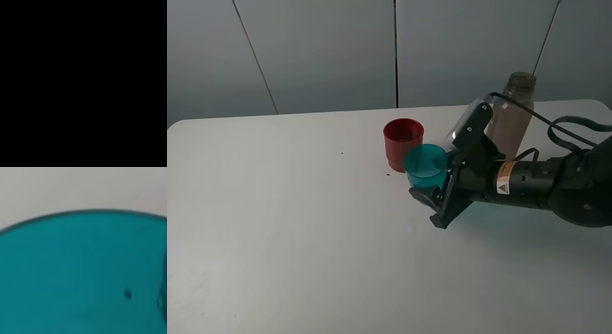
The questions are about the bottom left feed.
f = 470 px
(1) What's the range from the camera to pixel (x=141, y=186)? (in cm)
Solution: The depth is 32.5 cm.
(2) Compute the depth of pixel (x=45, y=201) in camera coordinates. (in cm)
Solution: Roughly 30.2 cm.
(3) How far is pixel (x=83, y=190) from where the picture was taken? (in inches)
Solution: 12.4 in or so.
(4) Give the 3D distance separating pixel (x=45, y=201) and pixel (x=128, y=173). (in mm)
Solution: 67 mm
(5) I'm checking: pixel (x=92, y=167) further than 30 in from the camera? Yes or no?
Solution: No
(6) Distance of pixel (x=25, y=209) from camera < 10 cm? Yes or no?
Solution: No
